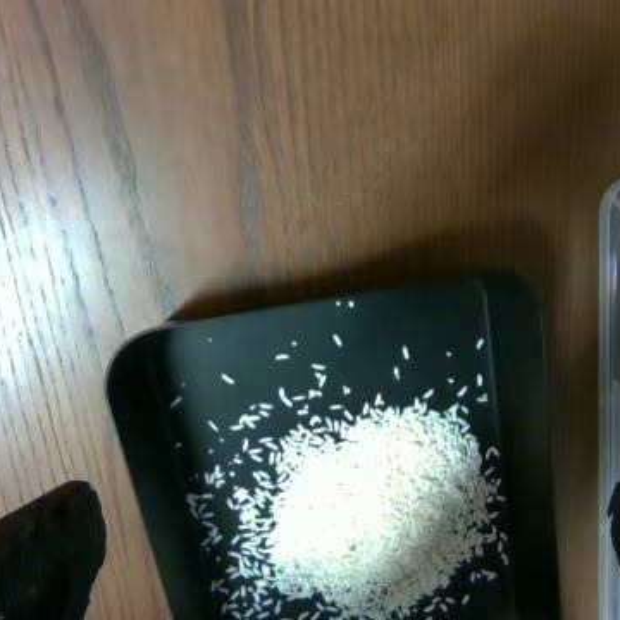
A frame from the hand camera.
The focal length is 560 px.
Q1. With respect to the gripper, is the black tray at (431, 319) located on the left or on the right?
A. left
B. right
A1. B

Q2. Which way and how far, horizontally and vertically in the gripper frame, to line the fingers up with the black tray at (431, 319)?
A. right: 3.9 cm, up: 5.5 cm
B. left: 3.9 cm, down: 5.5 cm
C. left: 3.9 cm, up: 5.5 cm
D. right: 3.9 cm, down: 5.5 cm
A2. D

